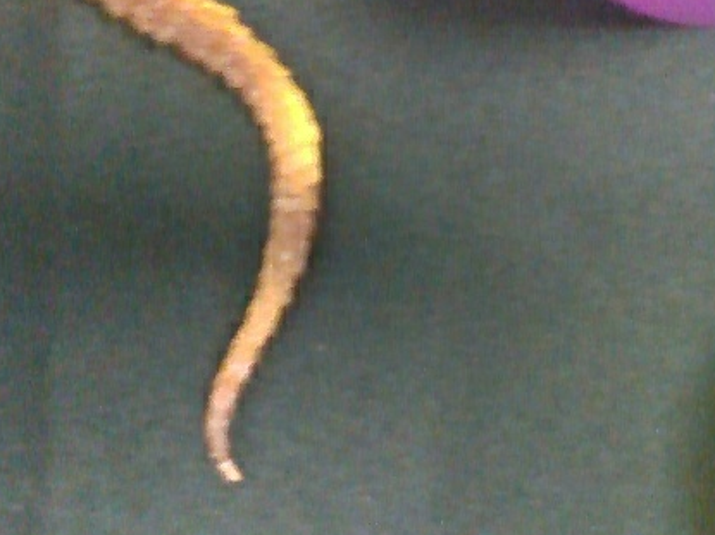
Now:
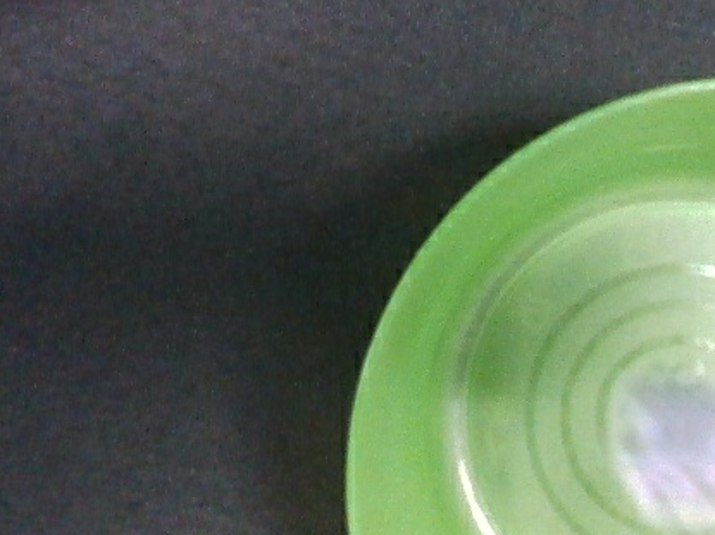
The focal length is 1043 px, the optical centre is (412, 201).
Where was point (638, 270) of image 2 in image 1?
out of view
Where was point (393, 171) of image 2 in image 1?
out of view
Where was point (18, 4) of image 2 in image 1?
[497, 66]
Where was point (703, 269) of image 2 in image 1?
out of view
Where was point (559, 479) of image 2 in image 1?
out of view
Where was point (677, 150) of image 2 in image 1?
out of view
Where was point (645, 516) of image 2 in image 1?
out of view
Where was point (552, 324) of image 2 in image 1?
out of view
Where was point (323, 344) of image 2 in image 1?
out of view
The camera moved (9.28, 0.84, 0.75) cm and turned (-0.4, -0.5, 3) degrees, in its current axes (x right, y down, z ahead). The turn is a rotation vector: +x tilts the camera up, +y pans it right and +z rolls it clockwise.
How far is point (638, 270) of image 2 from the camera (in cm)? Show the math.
Match in image 1: out of view, so can't triangulate
Estimated depth ≈ 19.7 cm
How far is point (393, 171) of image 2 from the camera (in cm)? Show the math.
Match in image 1: out of view, so can't triangulate
Estimated depth ≈ 20.1 cm
